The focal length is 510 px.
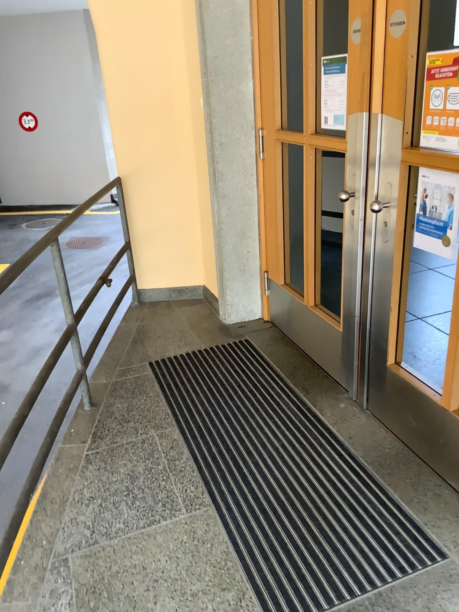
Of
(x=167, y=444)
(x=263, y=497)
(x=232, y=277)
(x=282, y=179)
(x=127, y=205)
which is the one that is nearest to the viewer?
(x=263, y=497)

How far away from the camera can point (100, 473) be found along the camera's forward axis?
2.15 meters

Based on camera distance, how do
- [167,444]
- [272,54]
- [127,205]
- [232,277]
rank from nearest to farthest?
[167,444]
[272,54]
[232,277]
[127,205]

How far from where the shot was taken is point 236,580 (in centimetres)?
165

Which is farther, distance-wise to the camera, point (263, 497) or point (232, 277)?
point (232, 277)

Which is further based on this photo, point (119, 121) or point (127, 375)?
point (119, 121)

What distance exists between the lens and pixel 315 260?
8.75 feet

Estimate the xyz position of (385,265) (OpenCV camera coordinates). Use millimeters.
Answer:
(637, -138, 2082)

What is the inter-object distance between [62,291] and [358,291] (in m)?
1.32

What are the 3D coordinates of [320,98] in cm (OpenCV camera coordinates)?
(44, -96, 244)

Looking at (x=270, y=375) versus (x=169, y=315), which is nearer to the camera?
(x=270, y=375)

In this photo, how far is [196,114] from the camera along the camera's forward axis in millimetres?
3299

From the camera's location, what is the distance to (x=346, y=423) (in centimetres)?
236

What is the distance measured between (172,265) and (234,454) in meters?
1.90

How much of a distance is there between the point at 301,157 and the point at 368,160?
0.60 m

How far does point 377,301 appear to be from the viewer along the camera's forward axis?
7.06 ft

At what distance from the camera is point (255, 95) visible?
9.20 ft

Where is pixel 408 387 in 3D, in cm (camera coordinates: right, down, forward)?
(74, 36, 209)

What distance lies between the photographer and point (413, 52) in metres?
1.70

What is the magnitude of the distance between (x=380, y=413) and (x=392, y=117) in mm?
1267

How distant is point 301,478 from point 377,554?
43cm

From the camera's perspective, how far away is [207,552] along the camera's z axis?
5.76ft

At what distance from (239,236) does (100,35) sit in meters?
1.53
